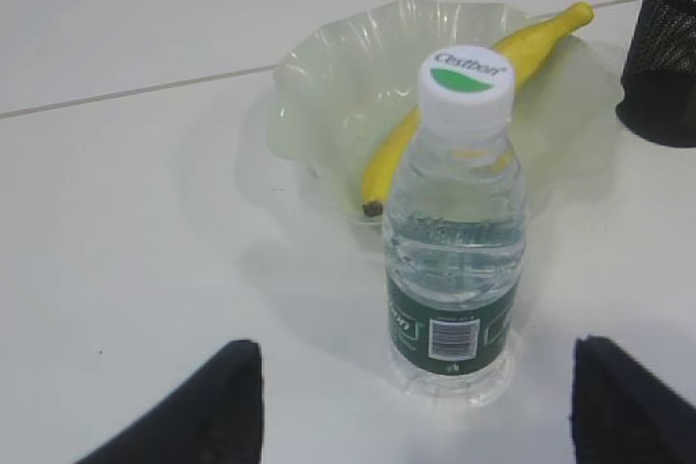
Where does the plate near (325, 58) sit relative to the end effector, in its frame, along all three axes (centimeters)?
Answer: 5.8 centimetres to the left, then 0.8 centimetres up, then 34.6 centimetres forward
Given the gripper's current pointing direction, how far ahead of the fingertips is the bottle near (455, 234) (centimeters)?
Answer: About 12.4 centimetres
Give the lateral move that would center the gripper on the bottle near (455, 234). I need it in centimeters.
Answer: 1.5 centimetres to the right
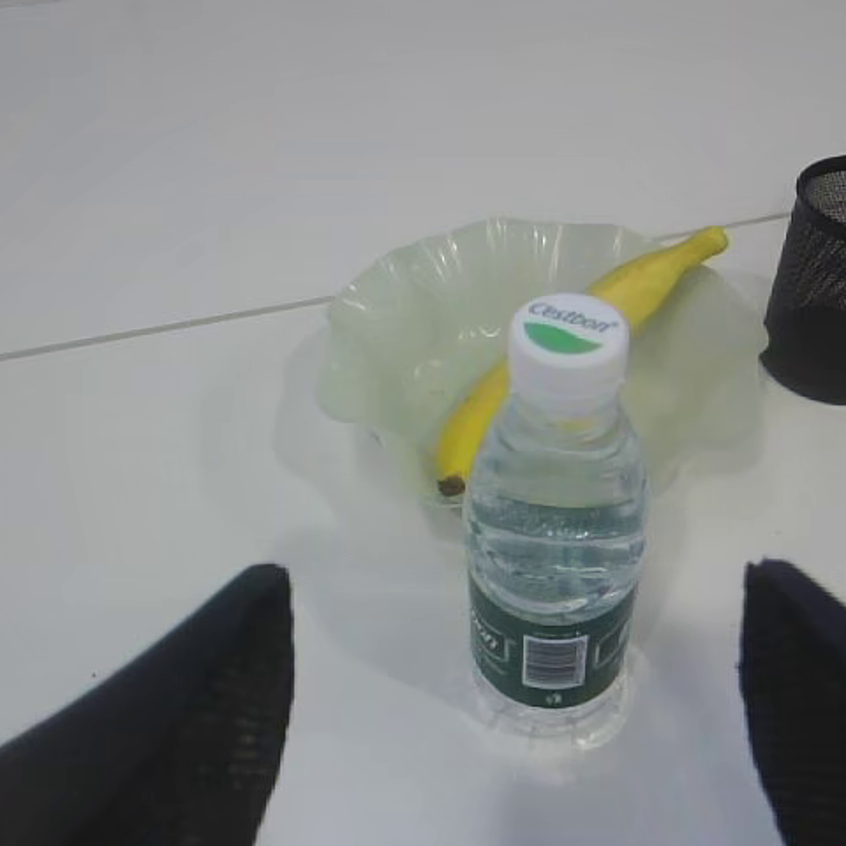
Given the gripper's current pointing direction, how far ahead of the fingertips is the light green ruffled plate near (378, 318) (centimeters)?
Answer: About 33.0 centimetres
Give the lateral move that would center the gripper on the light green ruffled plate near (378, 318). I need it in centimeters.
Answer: 6.8 centimetres to the left
